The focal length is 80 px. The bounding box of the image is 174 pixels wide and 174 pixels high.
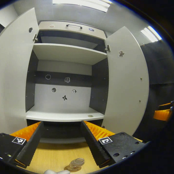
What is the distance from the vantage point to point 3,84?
117 mm

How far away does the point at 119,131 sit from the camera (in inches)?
12.33

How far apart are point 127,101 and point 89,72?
1.508 ft

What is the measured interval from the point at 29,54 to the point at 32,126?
0.362m

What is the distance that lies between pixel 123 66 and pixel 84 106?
19.44 inches

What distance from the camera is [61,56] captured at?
1.624 feet

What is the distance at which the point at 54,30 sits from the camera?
34.1 centimetres

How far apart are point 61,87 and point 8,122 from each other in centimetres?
48.3

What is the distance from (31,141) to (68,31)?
59.0 centimetres

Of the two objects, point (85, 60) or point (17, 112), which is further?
point (85, 60)

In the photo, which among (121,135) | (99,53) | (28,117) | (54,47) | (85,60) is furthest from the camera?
(85,60)

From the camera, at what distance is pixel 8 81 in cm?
14.3

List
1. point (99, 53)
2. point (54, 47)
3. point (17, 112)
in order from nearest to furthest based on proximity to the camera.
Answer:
point (17, 112) → point (54, 47) → point (99, 53)

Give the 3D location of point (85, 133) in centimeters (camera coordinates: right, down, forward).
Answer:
(0.4, 9.2, 11.7)

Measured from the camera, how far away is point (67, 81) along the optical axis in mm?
607

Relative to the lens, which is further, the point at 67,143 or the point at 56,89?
the point at 56,89

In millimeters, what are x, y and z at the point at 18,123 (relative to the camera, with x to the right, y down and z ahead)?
(-259, 171, 186)

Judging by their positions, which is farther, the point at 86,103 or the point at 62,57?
the point at 86,103

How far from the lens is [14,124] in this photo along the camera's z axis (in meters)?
0.158

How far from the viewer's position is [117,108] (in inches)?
14.83

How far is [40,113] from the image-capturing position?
0.366 meters

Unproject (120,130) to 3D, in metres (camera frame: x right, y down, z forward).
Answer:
(0.190, 0.236, 0.309)

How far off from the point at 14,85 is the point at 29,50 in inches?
8.46
